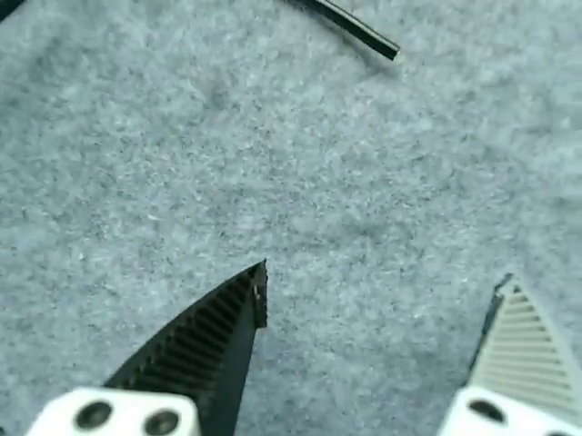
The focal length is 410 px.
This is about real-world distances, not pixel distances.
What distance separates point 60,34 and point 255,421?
0.481ft

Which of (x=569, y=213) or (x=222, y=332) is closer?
(x=222, y=332)

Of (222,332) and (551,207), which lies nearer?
(222,332)

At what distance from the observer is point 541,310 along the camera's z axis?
0.331ft

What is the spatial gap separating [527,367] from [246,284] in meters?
0.071

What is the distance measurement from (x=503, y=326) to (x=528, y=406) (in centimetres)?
2.4

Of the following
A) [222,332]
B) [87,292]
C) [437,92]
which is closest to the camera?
[222,332]

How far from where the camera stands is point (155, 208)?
0.137m

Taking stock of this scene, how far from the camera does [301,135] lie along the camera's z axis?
0.422 feet

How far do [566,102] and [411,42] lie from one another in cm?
4.9

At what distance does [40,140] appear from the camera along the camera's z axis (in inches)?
5.34

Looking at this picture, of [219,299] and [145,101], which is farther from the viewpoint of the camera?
[145,101]

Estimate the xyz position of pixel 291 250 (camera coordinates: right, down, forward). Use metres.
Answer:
(0.000, 0.011, 0.136)

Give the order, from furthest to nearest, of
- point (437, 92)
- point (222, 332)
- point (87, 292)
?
1. point (87, 292)
2. point (437, 92)
3. point (222, 332)

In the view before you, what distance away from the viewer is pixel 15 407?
158 mm

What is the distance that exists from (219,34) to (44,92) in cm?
6.0

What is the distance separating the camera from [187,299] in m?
0.141

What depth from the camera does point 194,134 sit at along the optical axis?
0.430 ft

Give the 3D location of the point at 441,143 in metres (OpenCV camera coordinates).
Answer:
(0.046, -0.023, 0.126)

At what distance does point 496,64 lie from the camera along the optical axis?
0.121 m

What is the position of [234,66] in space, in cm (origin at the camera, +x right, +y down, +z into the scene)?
(-1.7, -4.7, 12.6)

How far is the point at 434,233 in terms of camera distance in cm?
13.3

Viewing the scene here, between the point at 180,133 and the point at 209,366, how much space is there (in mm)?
75
